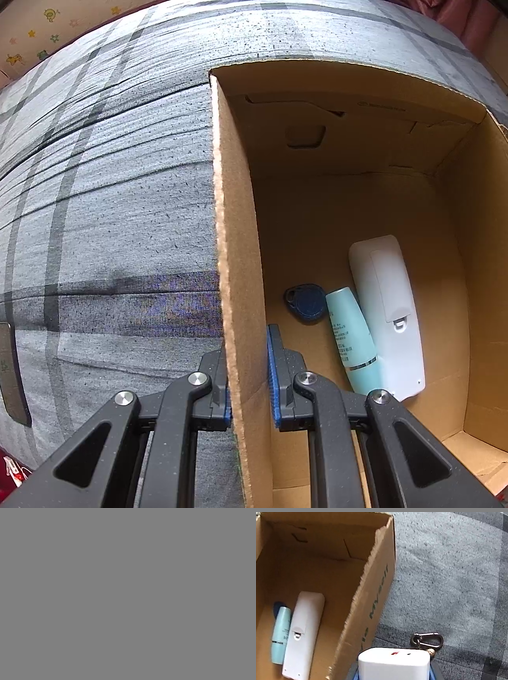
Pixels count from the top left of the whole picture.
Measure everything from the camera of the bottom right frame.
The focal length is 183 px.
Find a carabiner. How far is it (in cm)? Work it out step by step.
Location: (427, 641)
Edges: (413, 634), (441, 648)
Size in pixels = √((441 − 413)² + (648 − 634)²) = 31 px
Real size ≈ 4.3 cm
Depth = focal length × real size ÷ size in pixels = 183 × 4.3 ÷ 31 = 25.4 cm
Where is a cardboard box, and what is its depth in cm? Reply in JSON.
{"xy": [368, 589], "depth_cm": 16.5}
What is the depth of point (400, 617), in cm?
25.7
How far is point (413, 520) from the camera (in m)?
0.294
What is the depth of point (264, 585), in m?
0.256
